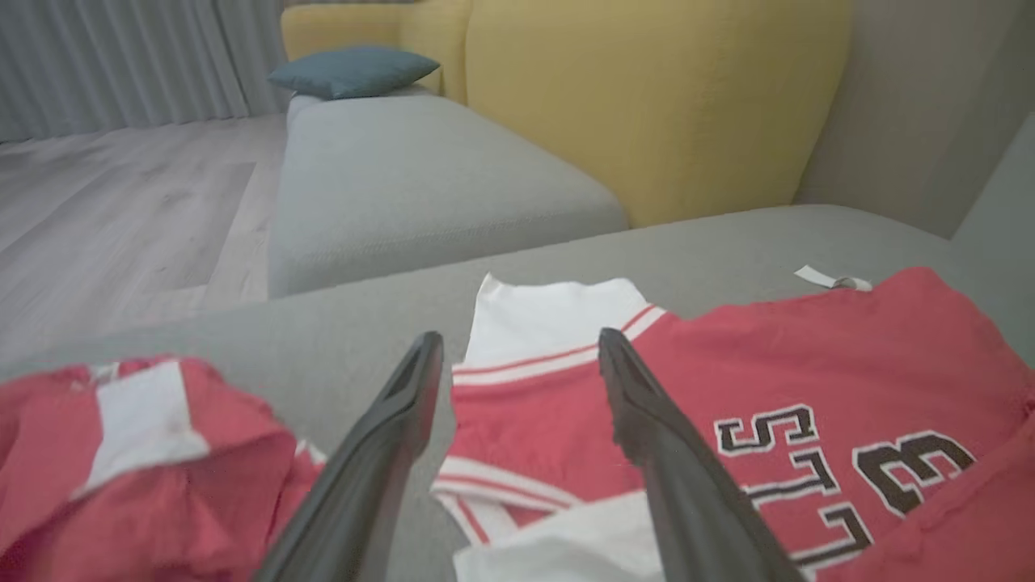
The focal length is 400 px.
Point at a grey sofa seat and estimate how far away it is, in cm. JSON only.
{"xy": [418, 188], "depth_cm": 59.9}
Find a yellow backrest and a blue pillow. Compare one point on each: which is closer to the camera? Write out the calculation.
Yellow backrest: at (669, 91), depth ≈ 57.8 cm
Blue pillow: at (361, 71), depth ≈ 135.8 cm
Compare the depths: 57.8 < 135.8
Answer: yellow backrest
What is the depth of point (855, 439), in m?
0.22
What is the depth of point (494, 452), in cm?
20.9
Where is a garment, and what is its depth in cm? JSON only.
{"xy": [850, 390], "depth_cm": 24.8}
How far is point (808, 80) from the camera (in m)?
0.57
